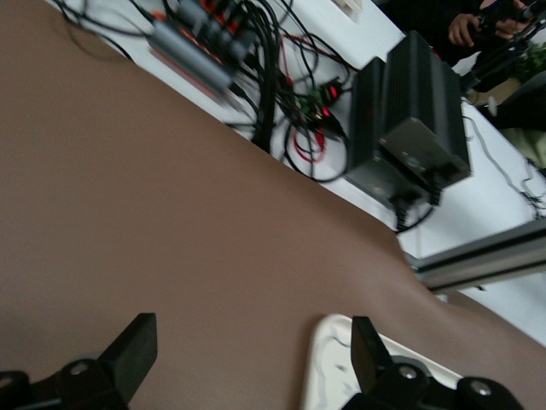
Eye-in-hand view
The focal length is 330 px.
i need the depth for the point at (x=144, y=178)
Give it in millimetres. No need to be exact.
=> 277
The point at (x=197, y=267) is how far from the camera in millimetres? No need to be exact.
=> 271
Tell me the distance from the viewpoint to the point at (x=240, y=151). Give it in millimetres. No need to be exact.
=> 347
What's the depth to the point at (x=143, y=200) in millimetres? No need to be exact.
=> 268
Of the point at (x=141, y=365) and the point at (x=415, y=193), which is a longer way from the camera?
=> point at (x=415, y=193)
